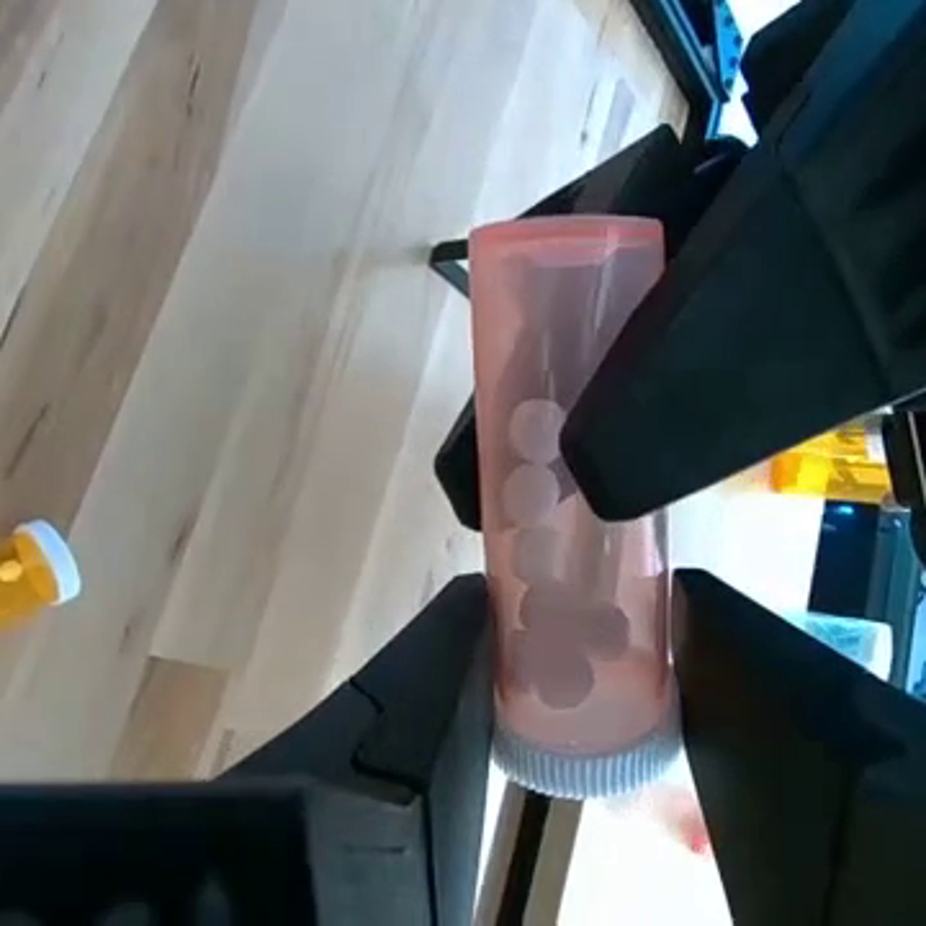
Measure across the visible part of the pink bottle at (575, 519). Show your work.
True size: about 6.6 cm
Edge pixels: (565, 217), (585, 795)
Apparent size = sqrt((585 - 565)^2 + (795 - 217)^2) = 578 px
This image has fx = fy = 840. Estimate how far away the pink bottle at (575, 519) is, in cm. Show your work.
Distance = focal length * true size / apparent size = 840 * 6.6 / 578 = 9.6 cm
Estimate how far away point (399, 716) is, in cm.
6.8
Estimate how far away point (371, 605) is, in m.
0.392
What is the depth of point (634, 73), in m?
0.570
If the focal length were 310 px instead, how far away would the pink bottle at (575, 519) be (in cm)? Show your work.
Distance = focal length * true size / apparent size = 310 * 6.6 / 578 = 3.5 cm
